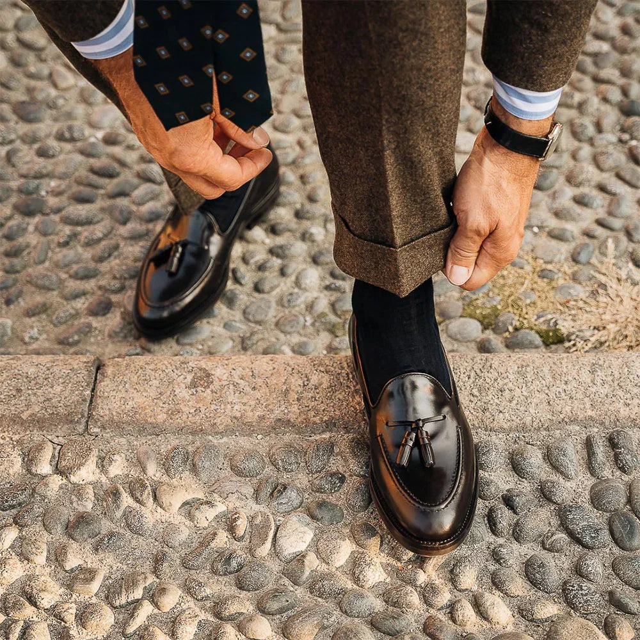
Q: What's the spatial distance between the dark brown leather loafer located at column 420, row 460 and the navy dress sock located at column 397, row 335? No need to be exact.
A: I'd say 15 cm.
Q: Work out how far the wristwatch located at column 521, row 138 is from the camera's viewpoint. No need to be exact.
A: 102 cm.
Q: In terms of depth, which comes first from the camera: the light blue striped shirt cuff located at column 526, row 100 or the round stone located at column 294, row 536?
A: The light blue striped shirt cuff, I think.
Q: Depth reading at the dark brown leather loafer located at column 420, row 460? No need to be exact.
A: Depth: 113 cm.
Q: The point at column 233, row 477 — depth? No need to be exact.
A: The depth is 121 cm.
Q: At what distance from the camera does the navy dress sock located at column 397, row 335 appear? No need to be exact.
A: Somewhere near 118 cm.
